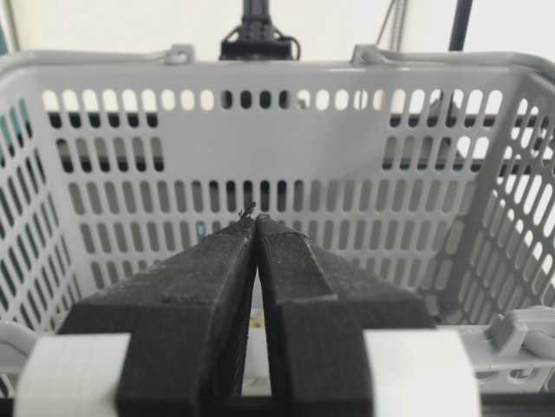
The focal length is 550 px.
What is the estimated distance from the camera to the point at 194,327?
85 mm

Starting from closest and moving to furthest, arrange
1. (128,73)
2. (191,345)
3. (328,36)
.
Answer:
(191,345) < (128,73) < (328,36)

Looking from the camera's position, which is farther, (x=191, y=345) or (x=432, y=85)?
(x=432, y=85)

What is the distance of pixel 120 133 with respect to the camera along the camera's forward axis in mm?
478

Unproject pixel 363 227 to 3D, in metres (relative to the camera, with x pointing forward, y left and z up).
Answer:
(0.546, -0.095, -0.022)

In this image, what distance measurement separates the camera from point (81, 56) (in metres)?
0.457

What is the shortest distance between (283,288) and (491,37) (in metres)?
1.592

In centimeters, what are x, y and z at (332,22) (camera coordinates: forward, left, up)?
(147.4, -17.4, 48.9)

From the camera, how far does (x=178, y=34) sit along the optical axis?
4.799 ft

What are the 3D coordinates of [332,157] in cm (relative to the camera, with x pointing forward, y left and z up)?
(49.4, -5.8, 4.2)

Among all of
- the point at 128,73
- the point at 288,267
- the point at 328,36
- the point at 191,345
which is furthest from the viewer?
the point at 328,36

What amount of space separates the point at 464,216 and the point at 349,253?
11.5cm

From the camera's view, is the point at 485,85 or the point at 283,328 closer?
the point at 283,328

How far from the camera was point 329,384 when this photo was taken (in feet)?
0.243

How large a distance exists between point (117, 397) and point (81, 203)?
469mm

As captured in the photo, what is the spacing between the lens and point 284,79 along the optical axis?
45.8 centimetres

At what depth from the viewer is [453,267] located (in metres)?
0.545

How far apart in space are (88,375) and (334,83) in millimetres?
416

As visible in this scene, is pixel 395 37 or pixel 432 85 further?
pixel 395 37

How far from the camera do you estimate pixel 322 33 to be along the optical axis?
1.485 meters

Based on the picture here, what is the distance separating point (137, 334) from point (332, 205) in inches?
17.76

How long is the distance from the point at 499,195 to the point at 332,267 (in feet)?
1.381

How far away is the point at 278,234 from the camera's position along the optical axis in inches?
5.41
